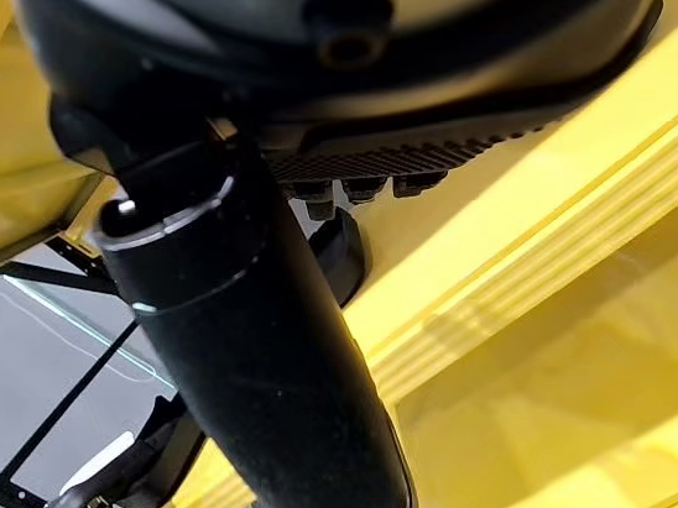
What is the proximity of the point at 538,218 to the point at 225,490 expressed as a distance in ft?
1.19

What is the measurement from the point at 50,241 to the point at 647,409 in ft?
3.06

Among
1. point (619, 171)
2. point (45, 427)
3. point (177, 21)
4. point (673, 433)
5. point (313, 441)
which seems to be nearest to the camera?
point (177, 21)

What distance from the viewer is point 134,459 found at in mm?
383

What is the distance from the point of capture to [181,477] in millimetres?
400

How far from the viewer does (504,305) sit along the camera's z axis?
27.1cm

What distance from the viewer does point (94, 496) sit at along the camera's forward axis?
1.114 ft

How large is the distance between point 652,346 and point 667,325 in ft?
0.10

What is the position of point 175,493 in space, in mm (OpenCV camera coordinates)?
(-180, 264, 391)

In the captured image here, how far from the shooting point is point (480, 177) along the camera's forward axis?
0.37 m

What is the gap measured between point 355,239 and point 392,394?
0.692 ft

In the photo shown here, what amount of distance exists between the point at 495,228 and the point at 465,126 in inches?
9.85

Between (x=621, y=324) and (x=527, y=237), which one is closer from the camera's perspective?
(x=527, y=237)

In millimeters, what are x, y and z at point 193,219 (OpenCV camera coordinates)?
(-21, -5, 53)

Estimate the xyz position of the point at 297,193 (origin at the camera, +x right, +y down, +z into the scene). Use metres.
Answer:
(-0.012, -0.017, 0.107)

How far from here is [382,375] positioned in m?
0.29

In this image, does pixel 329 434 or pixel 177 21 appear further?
pixel 329 434

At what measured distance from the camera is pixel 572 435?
0.47 meters

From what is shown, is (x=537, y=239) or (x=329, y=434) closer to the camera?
(x=329, y=434)

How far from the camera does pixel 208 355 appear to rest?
5.9 cm

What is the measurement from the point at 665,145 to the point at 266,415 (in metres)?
0.28

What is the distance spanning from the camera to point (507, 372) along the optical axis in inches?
23.21

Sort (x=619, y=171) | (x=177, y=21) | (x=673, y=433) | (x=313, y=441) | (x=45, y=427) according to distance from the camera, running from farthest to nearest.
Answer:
(x=45, y=427), (x=673, y=433), (x=619, y=171), (x=313, y=441), (x=177, y=21)
